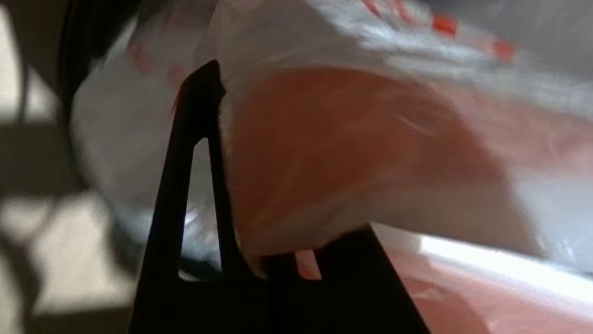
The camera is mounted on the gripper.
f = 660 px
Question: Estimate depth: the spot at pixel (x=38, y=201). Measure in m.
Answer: 0.566 meters.

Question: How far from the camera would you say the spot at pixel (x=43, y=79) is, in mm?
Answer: 538 millimeters.

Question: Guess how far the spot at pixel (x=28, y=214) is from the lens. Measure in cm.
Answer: 56.8 centimeters.

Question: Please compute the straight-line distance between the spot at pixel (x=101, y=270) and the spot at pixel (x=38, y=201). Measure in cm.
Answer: 9.3 centimeters.

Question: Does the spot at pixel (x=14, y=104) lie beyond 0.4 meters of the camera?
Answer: Yes.

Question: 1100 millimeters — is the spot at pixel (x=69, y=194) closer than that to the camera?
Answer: Yes.

